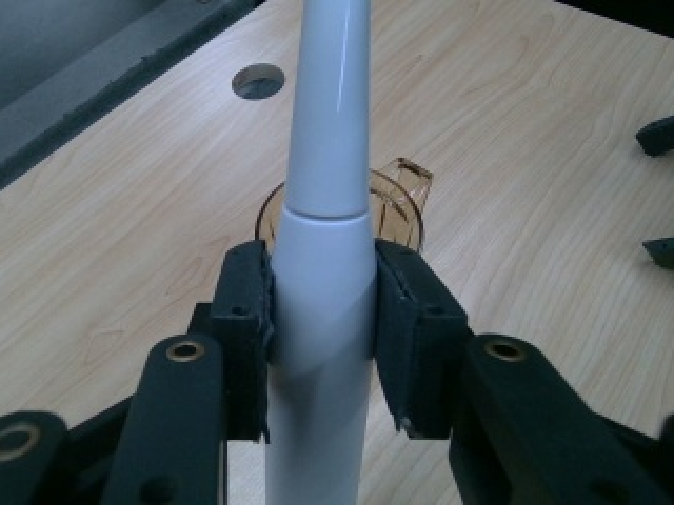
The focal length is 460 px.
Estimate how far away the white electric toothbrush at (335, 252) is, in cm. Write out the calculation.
Physical size ≈ 2.0 cm
Edge pixels: (275, 251), (373, 254)
Size in the image = √((373 - 275)² + (254 - 251)²) = 98 px
Distance from the camera = focal length × physical size / size in the image = 460 × 2.0 / 98 = 9.4 cm
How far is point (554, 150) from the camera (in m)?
0.34
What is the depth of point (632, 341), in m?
0.27
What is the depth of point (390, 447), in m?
0.25
